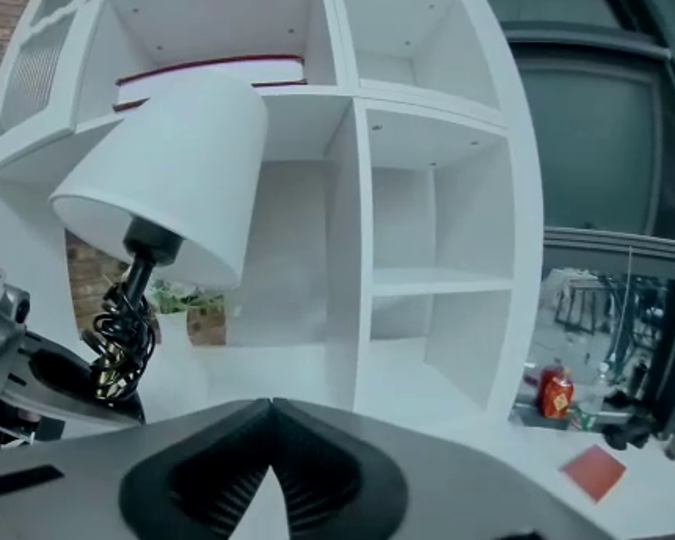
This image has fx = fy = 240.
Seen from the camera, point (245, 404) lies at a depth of 3.5 inches.
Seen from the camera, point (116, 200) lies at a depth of 3.2 inches.
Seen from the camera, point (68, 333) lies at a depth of 13.7 inches.
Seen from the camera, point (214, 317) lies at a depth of 38.1 inches.
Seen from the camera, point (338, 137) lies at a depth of 14.3 inches.
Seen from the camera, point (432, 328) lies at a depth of 22.9 inches.
